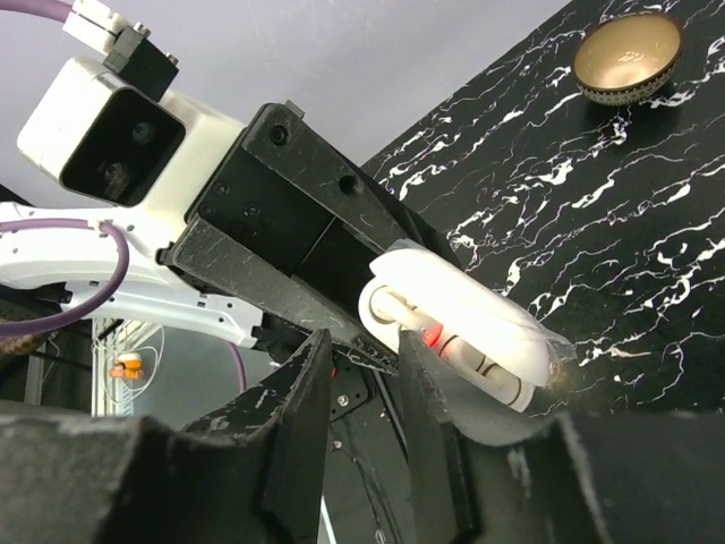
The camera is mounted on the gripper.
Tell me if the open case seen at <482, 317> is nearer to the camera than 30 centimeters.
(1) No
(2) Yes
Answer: 2
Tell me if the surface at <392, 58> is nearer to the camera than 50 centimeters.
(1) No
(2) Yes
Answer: 1
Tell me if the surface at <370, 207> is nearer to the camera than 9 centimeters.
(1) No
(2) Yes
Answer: 1
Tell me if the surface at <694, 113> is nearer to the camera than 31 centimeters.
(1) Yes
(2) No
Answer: 2
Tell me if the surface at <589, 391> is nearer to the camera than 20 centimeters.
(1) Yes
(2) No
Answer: 2
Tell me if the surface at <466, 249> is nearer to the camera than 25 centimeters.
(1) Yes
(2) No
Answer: 2
